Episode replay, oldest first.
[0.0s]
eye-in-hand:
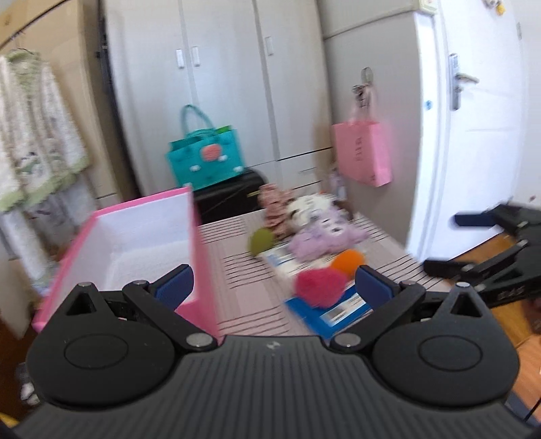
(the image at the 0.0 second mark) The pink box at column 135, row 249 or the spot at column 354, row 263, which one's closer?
The spot at column 354, row 263.
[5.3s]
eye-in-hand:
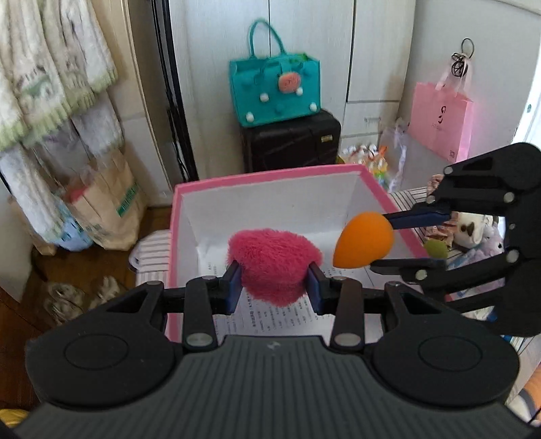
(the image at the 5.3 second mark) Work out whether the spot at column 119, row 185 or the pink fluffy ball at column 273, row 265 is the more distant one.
The spot at column 119, row 185.
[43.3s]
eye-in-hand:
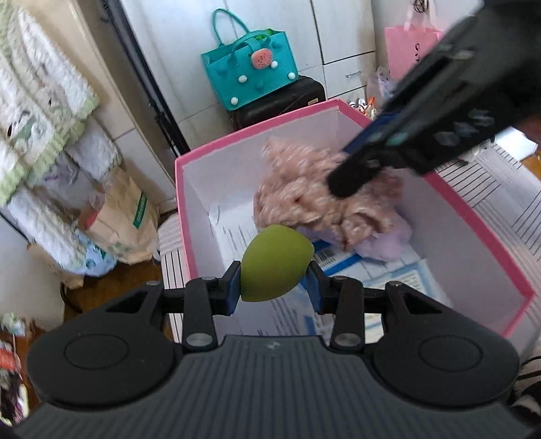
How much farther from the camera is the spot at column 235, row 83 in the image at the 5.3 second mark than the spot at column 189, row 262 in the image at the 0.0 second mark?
27.0 cm.
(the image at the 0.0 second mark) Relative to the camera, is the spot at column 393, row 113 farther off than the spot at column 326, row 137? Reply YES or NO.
NO.
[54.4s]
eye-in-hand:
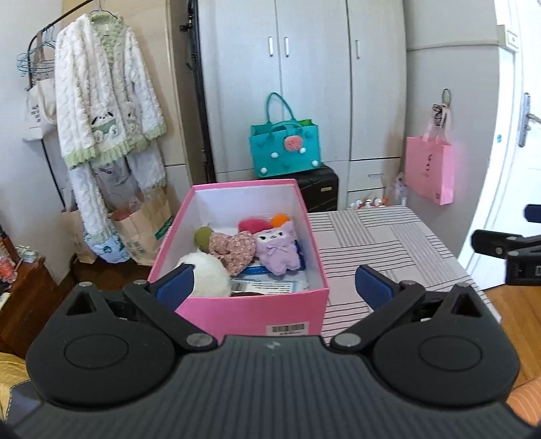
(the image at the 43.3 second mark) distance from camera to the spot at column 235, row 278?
About 12.8 cm.
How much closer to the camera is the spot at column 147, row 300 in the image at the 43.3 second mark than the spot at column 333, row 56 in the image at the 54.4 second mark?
94.5 cm.
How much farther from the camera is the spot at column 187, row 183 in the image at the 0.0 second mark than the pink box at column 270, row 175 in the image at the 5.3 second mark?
74.5 cm.
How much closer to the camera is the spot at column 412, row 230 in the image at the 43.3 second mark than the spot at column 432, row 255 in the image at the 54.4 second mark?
19.2 cm.
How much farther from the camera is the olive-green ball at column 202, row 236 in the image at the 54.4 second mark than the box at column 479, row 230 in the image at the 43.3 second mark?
32.4 cm.
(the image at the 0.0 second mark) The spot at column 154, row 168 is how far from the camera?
About 108.6 cm.
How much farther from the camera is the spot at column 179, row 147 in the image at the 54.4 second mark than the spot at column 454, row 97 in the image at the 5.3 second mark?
56.0 cm.
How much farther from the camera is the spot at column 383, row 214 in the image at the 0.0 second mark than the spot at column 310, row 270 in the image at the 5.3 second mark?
96.6 cm.
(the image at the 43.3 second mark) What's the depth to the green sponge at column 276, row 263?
About 14.0 cm.
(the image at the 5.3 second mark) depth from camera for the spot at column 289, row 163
About 90.2 cm.
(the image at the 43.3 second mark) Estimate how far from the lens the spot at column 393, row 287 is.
About 9.3 cm.
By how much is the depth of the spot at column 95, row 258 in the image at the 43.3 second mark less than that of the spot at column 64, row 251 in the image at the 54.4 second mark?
23.3 cm.
